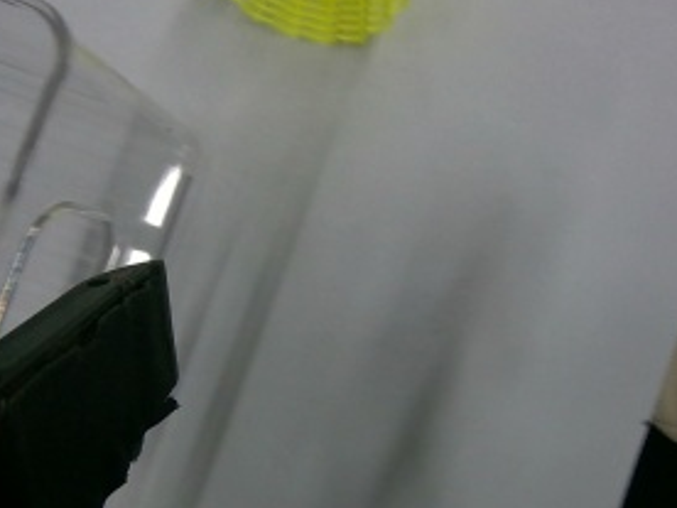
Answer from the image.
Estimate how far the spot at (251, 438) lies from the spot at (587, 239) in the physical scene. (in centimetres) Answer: ~12.6 cm
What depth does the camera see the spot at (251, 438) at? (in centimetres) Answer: ~17.3 cm
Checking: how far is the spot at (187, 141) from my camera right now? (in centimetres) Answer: ~17.9 cm
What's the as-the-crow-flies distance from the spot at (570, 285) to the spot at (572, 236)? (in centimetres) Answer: ~1.6 cm
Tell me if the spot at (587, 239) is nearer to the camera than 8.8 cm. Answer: no
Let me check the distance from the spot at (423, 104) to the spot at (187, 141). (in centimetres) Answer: ~7.8 cm
